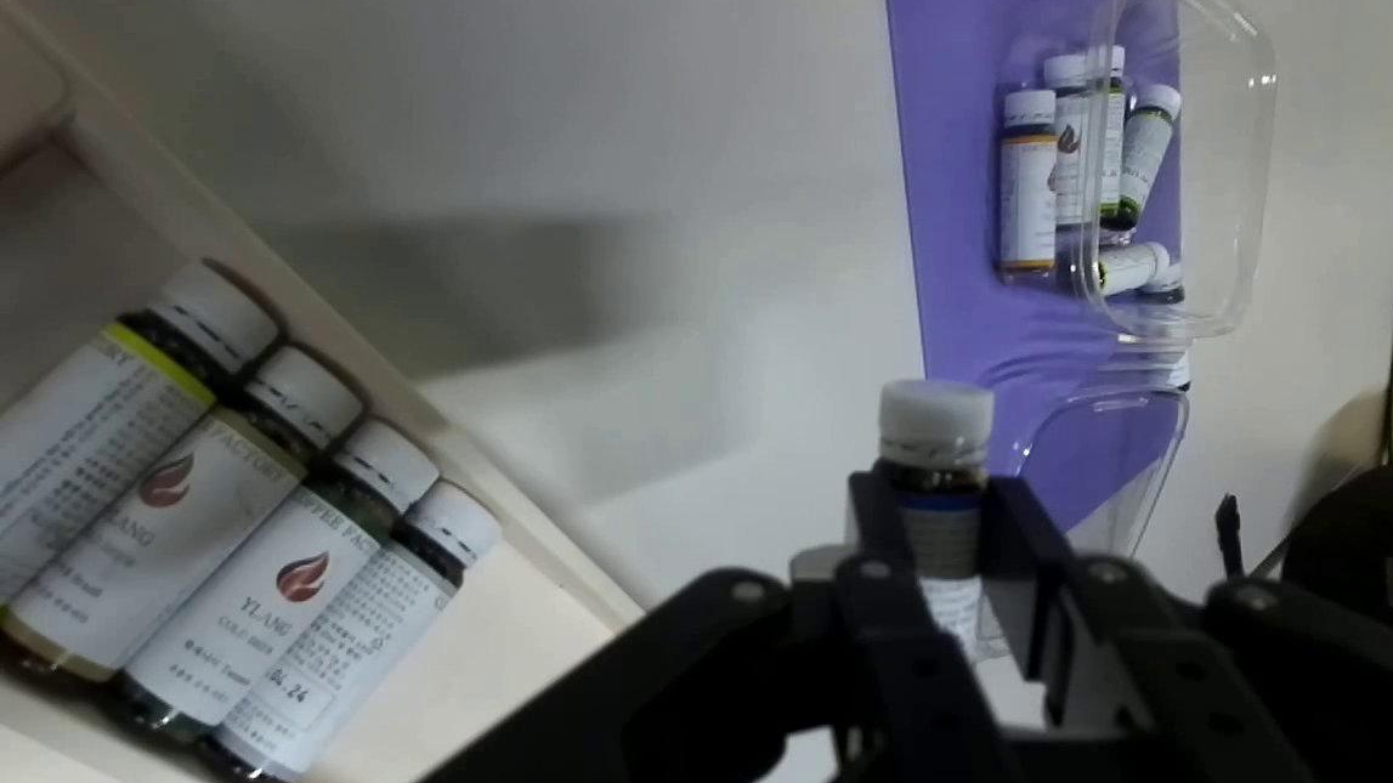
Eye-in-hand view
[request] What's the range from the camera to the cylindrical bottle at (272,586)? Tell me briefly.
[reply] 19.6 centimetres or so.
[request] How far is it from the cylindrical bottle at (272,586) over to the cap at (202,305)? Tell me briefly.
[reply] About 6.2 centimetres apart.
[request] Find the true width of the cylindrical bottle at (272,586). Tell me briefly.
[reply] 2.2 centimetres or so.
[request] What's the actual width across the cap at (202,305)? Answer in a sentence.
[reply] I'd put it at 1.4 centimetres.
